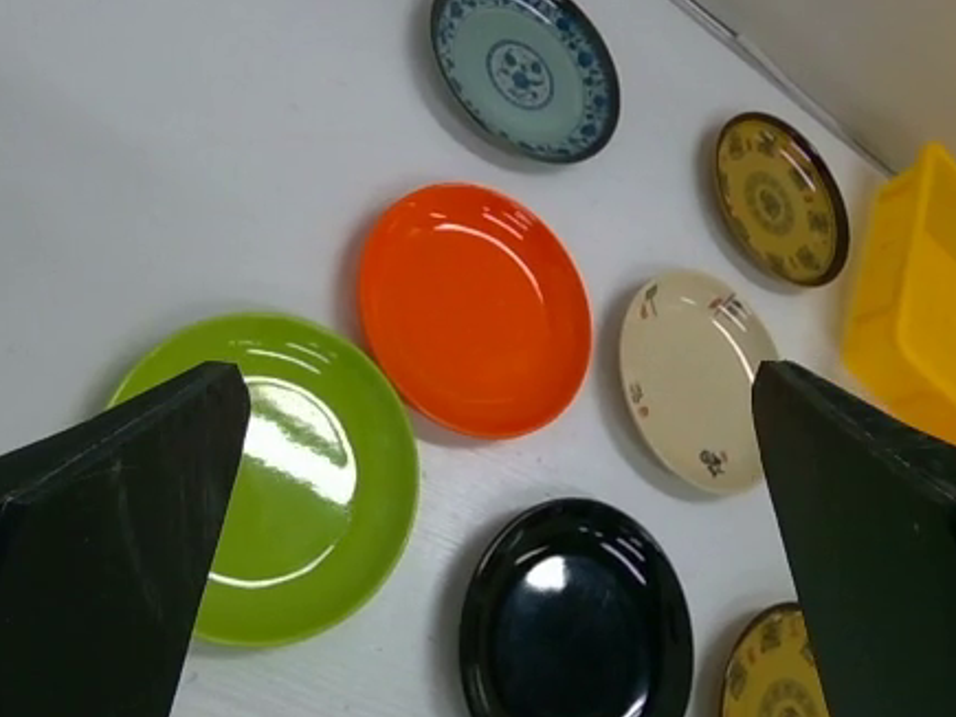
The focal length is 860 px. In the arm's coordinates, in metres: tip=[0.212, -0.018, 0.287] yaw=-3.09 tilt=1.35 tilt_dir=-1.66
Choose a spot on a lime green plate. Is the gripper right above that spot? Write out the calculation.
Lime green plate: at (293, 482)
Where the gripper would land: (169, 552)
Error right in the image ~ 0.050 m
Error up in the image ~ 0.034 m
Image right, in the arm's axes = (cos(yaw), sin(yaw)) = (cos(-3.09), sin(-3.09)) = (-0.999, -0.052)
Image up, in the arm's axes = (-sin(yaw), cos(yaw)) = (0.052, -0.999)
Move = error right * image right + error up * image up = 0.050 * (-0.999, -0.052) + 0.034 * (0.052, -0.999) = (-0.048, -0.037) m
New position = tip + move = (0.212, -0.018) + (-0.048, -0.037) = (0.164, -0.055) m
Length of the move = sqrt((-0.048)**2 + (-0.037)**2) = 0.061 m
Lined up (within 0.02 m)? 0.061 >= 0.02, so no
